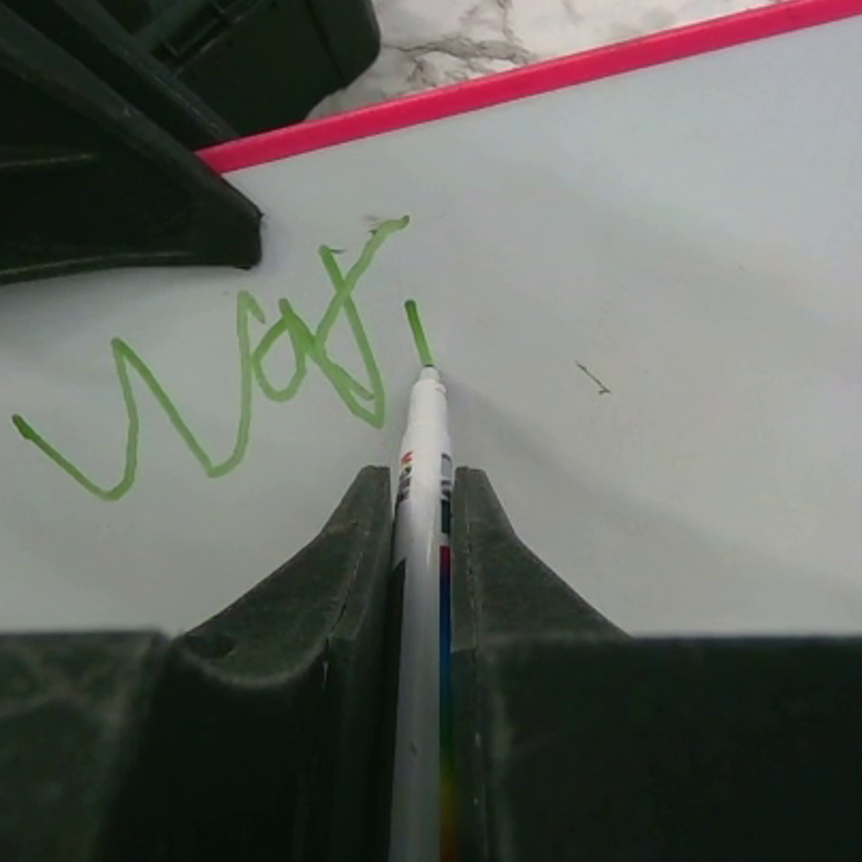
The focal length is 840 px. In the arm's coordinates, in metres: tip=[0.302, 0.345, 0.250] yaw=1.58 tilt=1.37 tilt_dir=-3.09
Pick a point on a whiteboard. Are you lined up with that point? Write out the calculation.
Whiteboard: pixel (779, 306)
Going straight down, the gripper lands at: (430, 491)
Offset right in the image ~ 0.071 m
Offset up in the image ~ 0.048 m
Image right, in the arm's axes = (cos(yaw), sin(yaw)) = (cos(1.58), sin(1.58)) = (-0.009, 1.000)
Image up, in the arm's axes = (-sin(yaw), cos(yaw)) = (-1.000, -0.009)
Move = offset right * image right + offset up * image up = 0.071 * (-0.009, 1.000) + 0.048 * (-1.000, -0.009) = (-0.049, 0.071) m
Goal = tip + move = (0.302, 0.345) + (-0.049, 0.071) = (0.253, 0.416) m
Length of the move = sqrt((-0.049)**2 + 0.071**2) = 0.086 m
Lined up (within 0.02 m)? 0.086 >= 0.02, so no
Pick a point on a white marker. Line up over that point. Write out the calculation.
White marker: pixel (412, 843)
Going straight down, the gripper lands at: (430, 491)
Offset right in the image ~ 0.009 m (as if seen from straight overhead; perspective puts the point's pixel left of the landing spot)
Offset up in the image ~ -0.054 m
Image right, in the arm's axes = (cos(yaw), sin(yaw)) = (cos(1.58), sin(1.58)) = (-0.009, 1.000)
Image up, in the arm's axes = (-sin(yaw), cos(yaw)) = (-1.000, -0.009)
Move = offset right * image right + offset up * image up = 0.009 * (-0.009, 1.000) + (-0.054) * (-1.000, -0.009) = (0.054, 0.009) m
Goal = tip + move = (0.302, 0.345) + (0.054, 0.009) = (0.356, 0.354) m
Length of the move = sqrt(0.054**2 + 0.009**2) = 0.055 m
Lined up before the move (within 0.02 m)? 0.055 >= 0.02, so no
